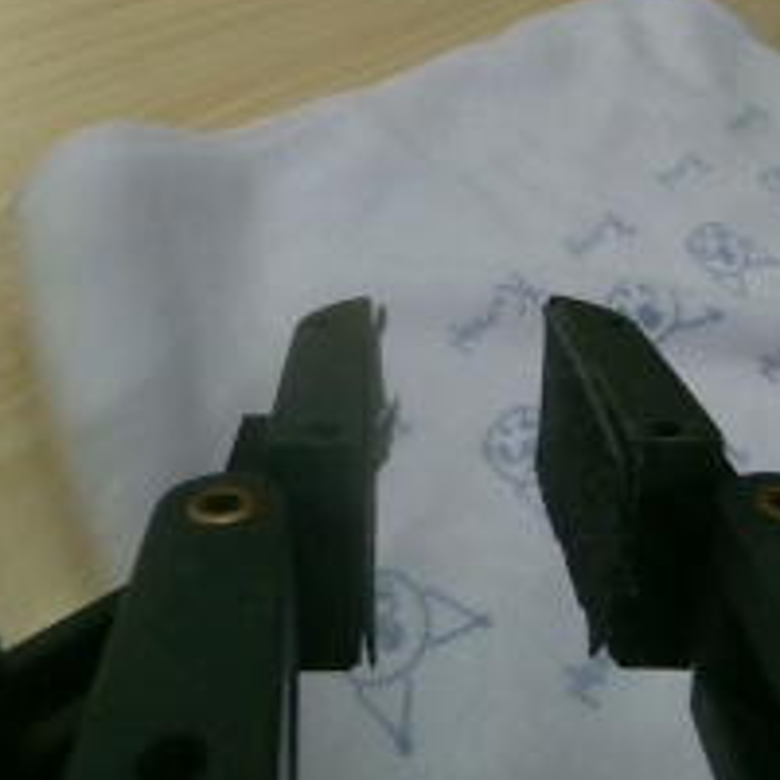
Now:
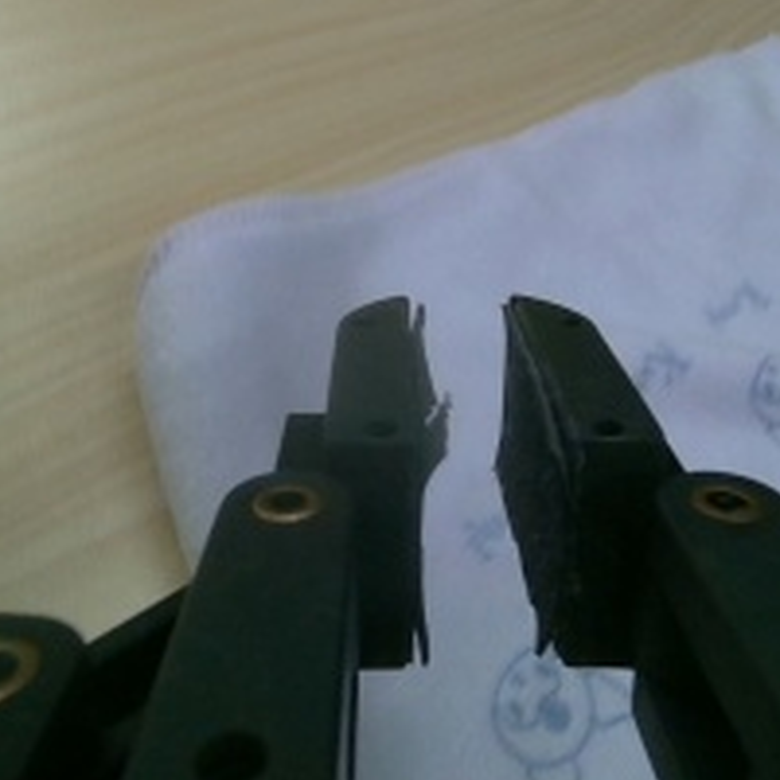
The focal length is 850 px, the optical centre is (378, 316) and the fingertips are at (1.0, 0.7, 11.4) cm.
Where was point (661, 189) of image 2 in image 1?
[528, 127]
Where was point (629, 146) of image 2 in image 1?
[499, 87]
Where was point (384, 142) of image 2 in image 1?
[247, 94]
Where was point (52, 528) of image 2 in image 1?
out of view
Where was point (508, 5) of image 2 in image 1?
out of view
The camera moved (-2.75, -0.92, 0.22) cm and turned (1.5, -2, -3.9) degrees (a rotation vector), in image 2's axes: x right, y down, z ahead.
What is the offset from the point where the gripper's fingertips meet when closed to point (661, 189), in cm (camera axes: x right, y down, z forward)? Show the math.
Same point in image 1: (528, 127)
Lens distortion: small
Without the rotation = (528, 127) rotated by (-1.5, 2, 3.9) degrees = (570, 161)
Disparity in x = 570 - 661 = -91 px
Pixels from centre = 570 - 378 = 192 px
Depth = (focal length * move right - pixels from centre * move ahead) / disparity = (850 * (-2.75) - 192 * 0.22) / (-91) = (-2337.5 - 42.24) / (-91) = -2379.74 / (-91) = 26.2 cm
Right of the camera = (x - centre x) * depth / focal length = (661 - 378) * 26.2 / 850 = 8.7 cm
Down from the camera = (y - centre y) * depth / focal length = (189 - 316) * 26.2 / 850 = -3.9 cm
From the fingertips = (right, down, depth) - fingertips = (8.7, -3.9, 26.2) - (1.0, 0.7, 11.4) = (7.7, -4.6, 14.8) cm
If I closed now, would that point be between the fingertips? no
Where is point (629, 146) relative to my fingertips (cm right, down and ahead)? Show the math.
Same point in image 1: (499, 87)
Lens distortion: small
Without the rotation = (499, 87) rotated by (-1.5, 2, 3.9) degrees = (543, 119)
Disparity in x = 543 - 629 = -86 px
Pixels from centre = 543 - 378 = 165 px
Depth = (focal length * move right - pixels from centre * move ahead) / disparity = (850 * (-2.75) - 165 * 0.22) / (-86) = (-2337.5 - 36.3) / (-86) = -2373.8 / (-86) = 27.6 cm
Right of the camera = (x - centre x) * depth / focal length = (629 - 378) * 27.6 / 850 = 8.2 cm
Down from the camera = (y - centre y) * depth / focal length = (146 - 316) * 27.6 / 850 = -5.5 cm
From the fingertips = (right, down, depth) - fingertips = (8.2, -5.5, 27.6) - (1.0, 0.7, 11.4) = (7.2, -6.2, 16.2) cm
If I closed now, would that point be between the fingertips? no
